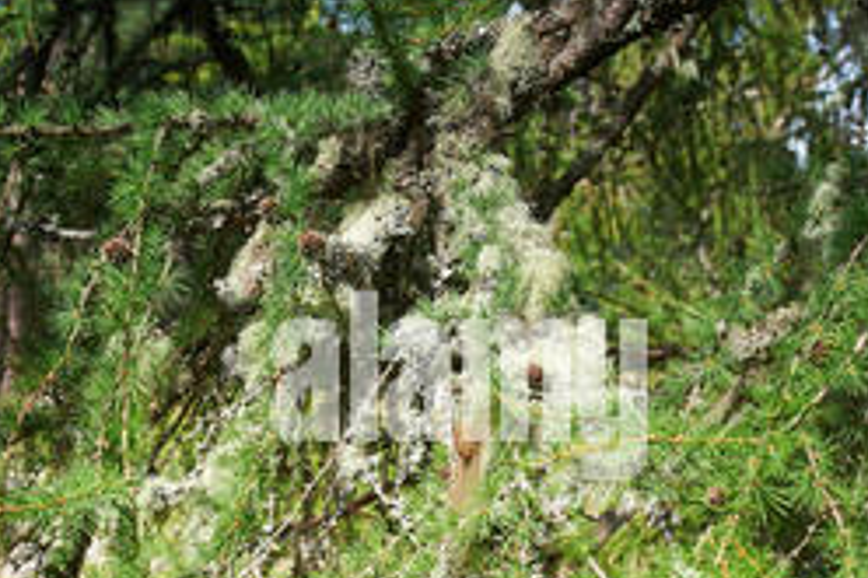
Prompt: Is the pale lichen clump @ column 498, row 239 small enough across to fit a 0.6 feet opening? Return JSON.
Response: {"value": true}

